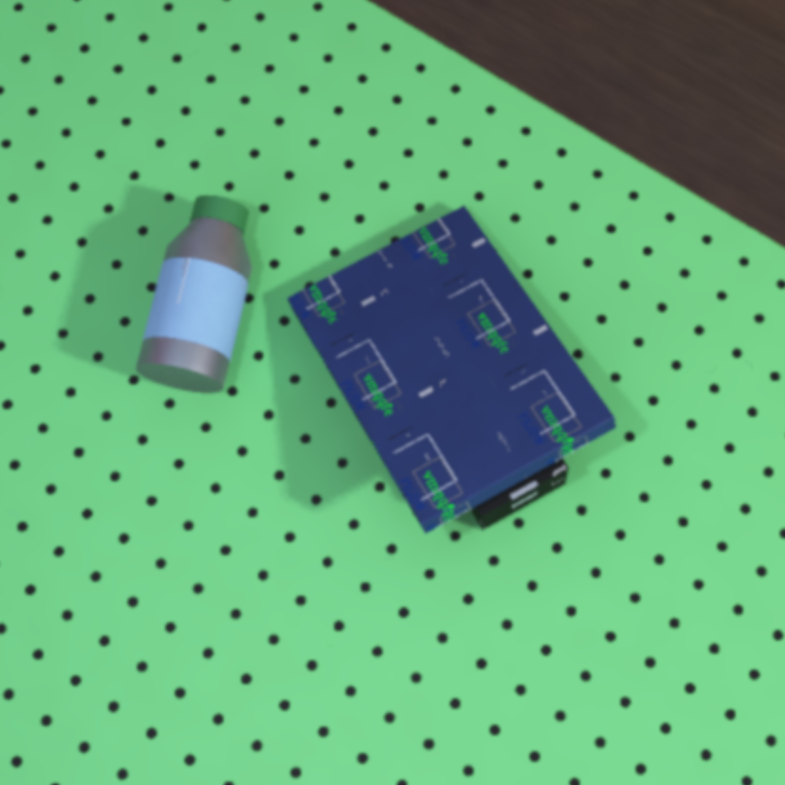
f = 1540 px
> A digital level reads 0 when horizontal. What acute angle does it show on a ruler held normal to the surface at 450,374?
Roughly 74 deg.
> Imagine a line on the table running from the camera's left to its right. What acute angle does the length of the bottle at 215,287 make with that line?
Roughly 79 deg.
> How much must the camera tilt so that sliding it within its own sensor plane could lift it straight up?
Roughly 73 deg.
